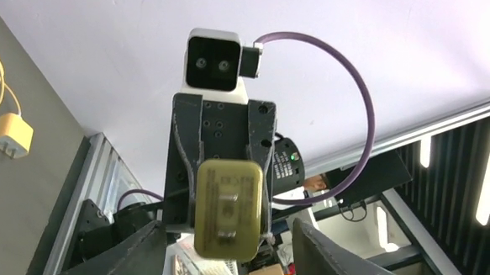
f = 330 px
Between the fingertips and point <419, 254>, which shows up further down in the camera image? point <419, 254>
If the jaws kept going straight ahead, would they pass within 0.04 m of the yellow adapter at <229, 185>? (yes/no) yes
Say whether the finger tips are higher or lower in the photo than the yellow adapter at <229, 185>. lower
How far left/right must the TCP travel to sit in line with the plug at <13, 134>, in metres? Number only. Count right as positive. -0.280
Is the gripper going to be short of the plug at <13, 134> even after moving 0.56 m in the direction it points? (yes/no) no
